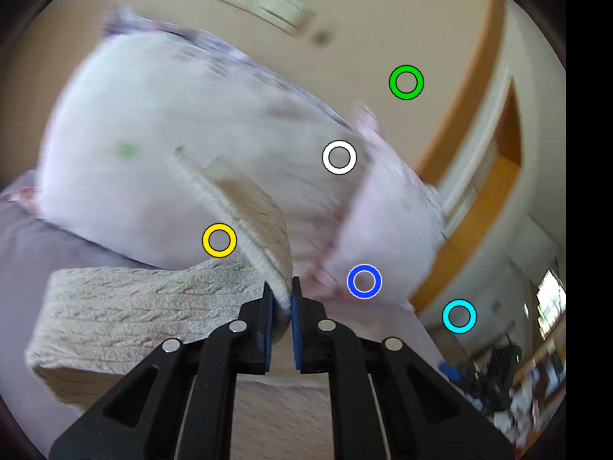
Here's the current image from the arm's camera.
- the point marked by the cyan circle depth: 1.663 metres
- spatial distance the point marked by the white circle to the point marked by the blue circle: 0.278 metres
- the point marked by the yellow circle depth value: 0.278 metres
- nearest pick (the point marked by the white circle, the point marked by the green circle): the point marked by the white circle
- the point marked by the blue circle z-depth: 0.455 metres
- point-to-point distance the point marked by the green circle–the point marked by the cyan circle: 2.449 metres
